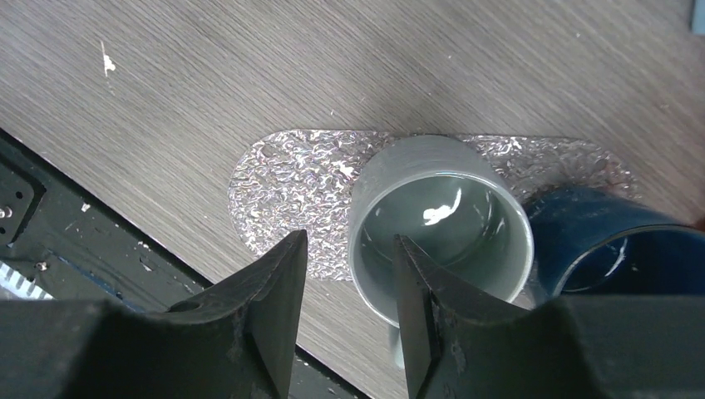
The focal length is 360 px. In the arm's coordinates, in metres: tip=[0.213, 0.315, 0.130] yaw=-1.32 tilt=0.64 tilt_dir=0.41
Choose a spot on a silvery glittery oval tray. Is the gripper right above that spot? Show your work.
Silvery glittery oval tray: pixel (287, 179)
Spot straight below the gripper: (354, 223)
Offset right in the picture ≈ -0.061 m
Offset up in the picture ≈ 0.003 m
Picture right, in the arm's axes = (cos(yaw), sin(yaw)) = (cos(-1.32), sin(-1.32)) = (0.248, -0.969)
Picture up, in the arm's axes = (-sin(yaw), cos(yaw)) = (0.969, 0.248)
Move = offset right × picture right + offset up × picture up = -0.061 × (0.248, -0.969) + 0.003 × (0.969, 0.248) = (-0.012, 0.060) m
Target = tip + move = (0.213, 0.315) + (-0.012, 0.060) = (0.201, 0.375) m
Length of the move = √((-0.012)² + 0.060²) = 0.061 m
Lined up (within 0.02 m)? 0.061 ≥ 0.02, so no
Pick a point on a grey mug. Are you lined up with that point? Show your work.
Grey mug: pixel (441, 220)
Spot straight below the gripper: (354, 223)
Offset right in the picture ≈ 0.051 m
Offset up in the picture ≈ -0.023 m
Picture right, in the arm's axes = (cos(yaw), sin(yaw)) = (cos(-1.32), sin(-1.32)) = (0.248, -0.969)
Picture up, in the arm's axes = (-sin(yaw), cos(yaw)) = (0.969, 0.248)
Move = offset right × picture right + offset up × picture up = 0.051 × (0.248, -0.969) + (-0.023) × (0.969, 0.248) = (-0.010, -0.055) m
Target = tip + move = (0.213, 0.315) + (-0.010, -0.055) = (0.203, 0.260) m
Length of the move = √((-0.010)² + (-0.055)²) = 0.056 m
Lined up (within 0.02 m)? 0.056 ≥ 0.02, so no
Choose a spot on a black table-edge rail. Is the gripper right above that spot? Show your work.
Black table-edge rail: pixel (50, 241)
Spot straight below the gripper: (354, 223)
Offset right in the picture ≈ -0.272 m
Offset up in the picture ≈ -0.055 m
Picture right, in the arm's axes = (cos(yaw), sin(yaw)) = (cos(-1.32), sin(-1.32)) = (0.248, -0.969)
Picture up, in the arm's axes = (-sin(yaw), cos(yaw)) = (0.969, 0.248)
Move = offset right × picture right + offset up × picture up = -0.272 × (0.248, -0.969) + (-0.055) × (0.969, 0.248) = (-0.121, 0.250) m
Target = tip + move = (0.213, 0.315) + (-0.121, 0.250) = (0.092, 0.565) m
Length of the move = √((-0.121)² + 0.250²) = 0.278 m
Lined up (within 0.02 m)? 0.278 ≥ 0.02, so no
